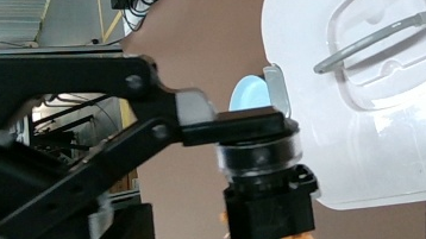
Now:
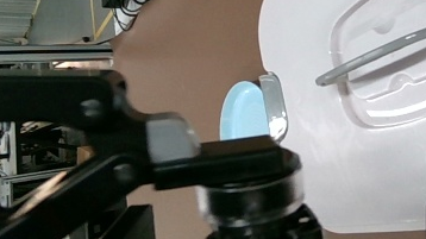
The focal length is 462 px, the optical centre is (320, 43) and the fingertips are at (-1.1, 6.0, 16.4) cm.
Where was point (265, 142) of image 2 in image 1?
[270, 110]
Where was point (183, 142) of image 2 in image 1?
[205, 109]
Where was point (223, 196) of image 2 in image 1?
[237, 152]
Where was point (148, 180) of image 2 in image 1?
[177, 139]
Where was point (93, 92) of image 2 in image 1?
[135, 69]
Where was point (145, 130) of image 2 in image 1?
[175, 100]
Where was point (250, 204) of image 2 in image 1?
[258, 158]
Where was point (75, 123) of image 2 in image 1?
[122, 93]
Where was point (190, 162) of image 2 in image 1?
[211, 124]
